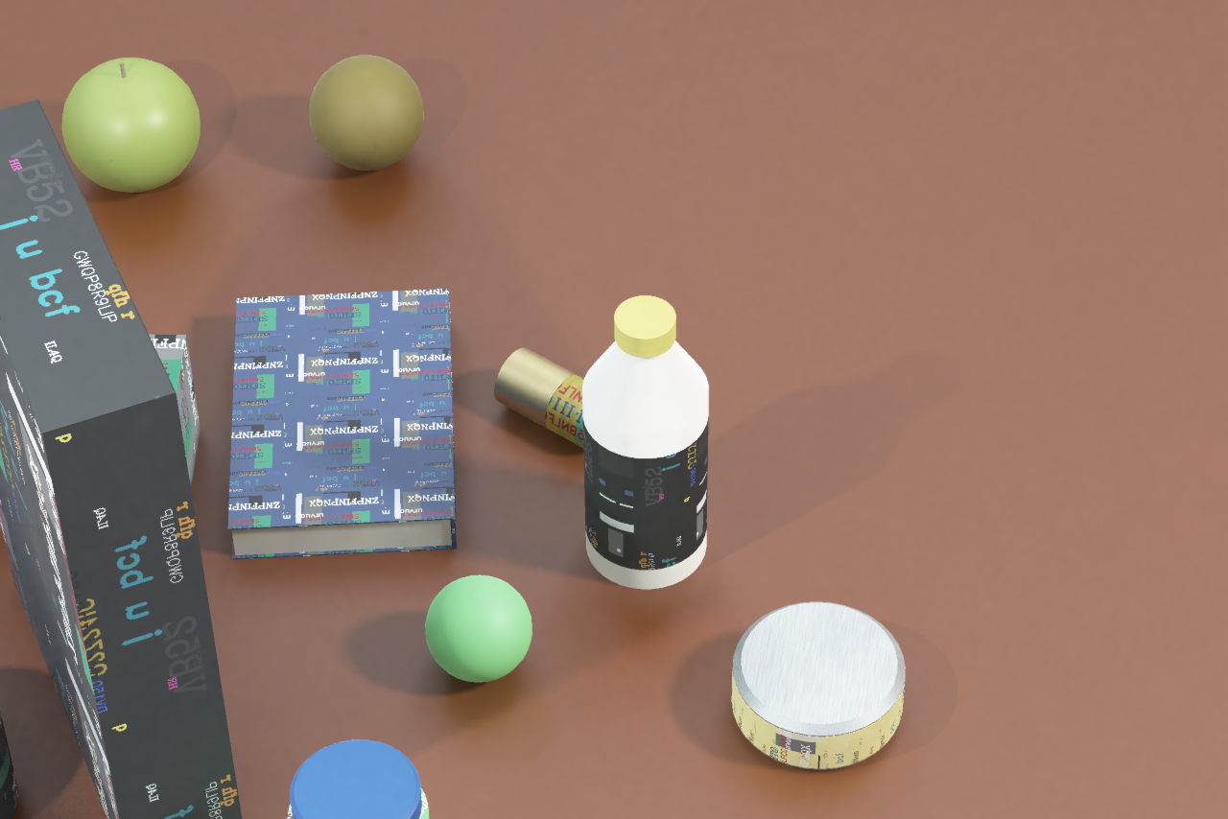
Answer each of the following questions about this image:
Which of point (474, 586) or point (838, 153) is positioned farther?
point (838, 153)

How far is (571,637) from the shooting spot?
1.656 metres

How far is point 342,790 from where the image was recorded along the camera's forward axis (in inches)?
57.53

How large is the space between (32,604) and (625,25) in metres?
0.582

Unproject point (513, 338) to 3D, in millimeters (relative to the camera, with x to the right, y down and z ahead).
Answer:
(-56, -40, 1806)

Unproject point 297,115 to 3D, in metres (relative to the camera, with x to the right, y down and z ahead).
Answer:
(-0.188, -0.175, 1.937)

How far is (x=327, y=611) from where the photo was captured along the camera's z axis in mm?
1670

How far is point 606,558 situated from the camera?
1672 mm

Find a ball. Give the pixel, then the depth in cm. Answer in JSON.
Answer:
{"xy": [366, 112], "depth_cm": 185.5}

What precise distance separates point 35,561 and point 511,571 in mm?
271

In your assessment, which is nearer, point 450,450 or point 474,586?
point 474,586

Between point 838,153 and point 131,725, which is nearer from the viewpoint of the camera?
point 131,725

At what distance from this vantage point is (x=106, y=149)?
1.843m

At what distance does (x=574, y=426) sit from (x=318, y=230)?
23.3 centimetres

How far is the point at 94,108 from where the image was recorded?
1843 millimetres

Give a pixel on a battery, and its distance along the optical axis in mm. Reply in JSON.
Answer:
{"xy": [542, 393], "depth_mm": 1735}

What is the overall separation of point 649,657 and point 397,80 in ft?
1.344

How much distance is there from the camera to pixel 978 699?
1625 millimetres

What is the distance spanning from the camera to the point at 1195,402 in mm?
1766
